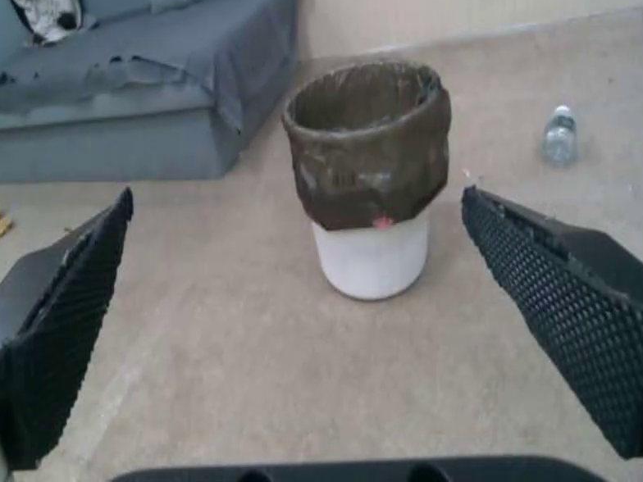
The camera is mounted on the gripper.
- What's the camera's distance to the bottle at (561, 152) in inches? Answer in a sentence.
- The camera is separated from the bottle at (561, 152) by 33.2 inches.
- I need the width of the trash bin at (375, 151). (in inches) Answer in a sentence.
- In reality, the trash bin at (375, 151) is 9.1 inches wide.
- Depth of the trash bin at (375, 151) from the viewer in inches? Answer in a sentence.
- The camera is separated from the trash bin at (375, 151) by 22.2 inches.
